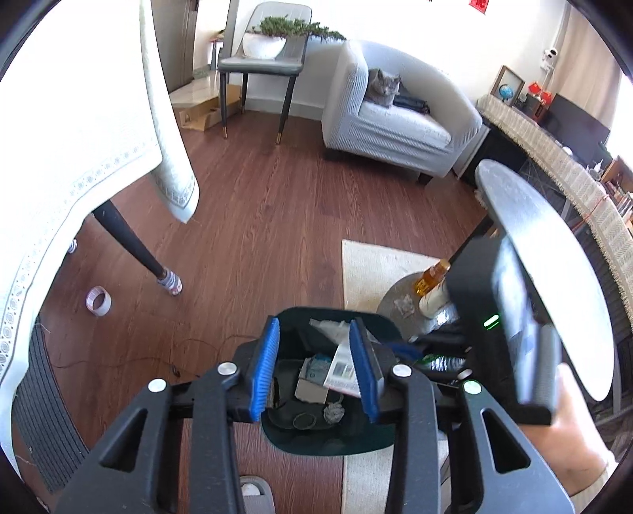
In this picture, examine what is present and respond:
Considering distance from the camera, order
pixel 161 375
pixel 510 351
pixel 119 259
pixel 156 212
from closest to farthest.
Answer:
pixel 510 351 → pixel 161 375 → pixel 119 259 → pixel 156 212

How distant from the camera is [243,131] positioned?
120.0 centimetres

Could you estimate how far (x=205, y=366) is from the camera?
52.2 cm

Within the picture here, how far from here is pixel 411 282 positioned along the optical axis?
62.8 cm

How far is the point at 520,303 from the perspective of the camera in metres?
0.094

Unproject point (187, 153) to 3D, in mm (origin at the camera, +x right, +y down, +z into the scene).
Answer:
(-623, -534, 996)

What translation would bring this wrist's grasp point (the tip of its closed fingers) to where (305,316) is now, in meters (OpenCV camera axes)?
(-0.014, 0.053, 0.253)

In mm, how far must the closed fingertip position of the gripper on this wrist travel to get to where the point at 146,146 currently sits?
293

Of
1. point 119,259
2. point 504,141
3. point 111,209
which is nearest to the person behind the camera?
point 111,209

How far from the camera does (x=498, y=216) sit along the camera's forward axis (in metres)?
0.211

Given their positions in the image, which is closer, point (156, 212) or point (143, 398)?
point (143, 398)

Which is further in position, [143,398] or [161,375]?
[161,375]

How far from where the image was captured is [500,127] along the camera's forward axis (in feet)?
3.385

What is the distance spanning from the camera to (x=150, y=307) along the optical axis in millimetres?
565

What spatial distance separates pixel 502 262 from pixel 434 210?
1.177 metres

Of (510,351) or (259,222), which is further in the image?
(259,222)

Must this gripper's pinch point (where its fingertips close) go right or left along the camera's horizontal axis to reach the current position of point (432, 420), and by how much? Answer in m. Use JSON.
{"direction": "right", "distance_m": 0.035}

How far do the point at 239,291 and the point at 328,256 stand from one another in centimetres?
30.9

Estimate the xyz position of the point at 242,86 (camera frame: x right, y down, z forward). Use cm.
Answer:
(-45.3, -110.6, 119.0)

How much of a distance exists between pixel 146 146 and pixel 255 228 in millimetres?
579

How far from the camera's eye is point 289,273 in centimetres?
73.0

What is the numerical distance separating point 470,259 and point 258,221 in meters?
0.784

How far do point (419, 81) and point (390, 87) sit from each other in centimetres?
52.5

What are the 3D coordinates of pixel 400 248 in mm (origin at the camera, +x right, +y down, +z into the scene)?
(330, -52, 895)

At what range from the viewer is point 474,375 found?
10.0 centimetres

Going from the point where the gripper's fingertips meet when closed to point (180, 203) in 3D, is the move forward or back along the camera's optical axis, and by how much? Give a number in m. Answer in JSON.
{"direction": "forward", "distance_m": 0.238}

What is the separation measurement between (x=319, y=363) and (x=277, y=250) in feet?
1.268
